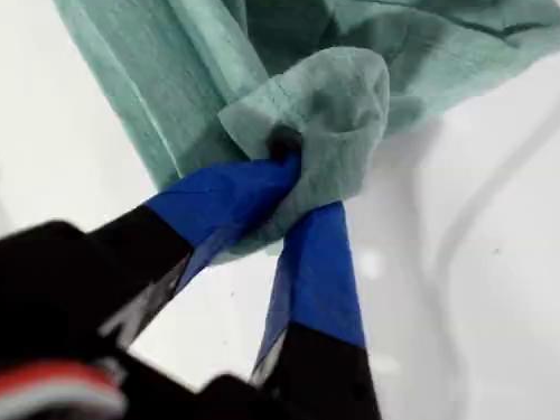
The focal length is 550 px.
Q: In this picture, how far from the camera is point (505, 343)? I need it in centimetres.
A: approximately 25.9 cm
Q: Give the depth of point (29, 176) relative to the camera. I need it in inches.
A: approximately 13.3 in
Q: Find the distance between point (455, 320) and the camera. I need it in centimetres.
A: approximately 26.4 cm
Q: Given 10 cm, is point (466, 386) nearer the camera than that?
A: no
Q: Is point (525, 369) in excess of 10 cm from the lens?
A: yes
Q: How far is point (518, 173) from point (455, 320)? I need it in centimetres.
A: approximately 7.9 cm
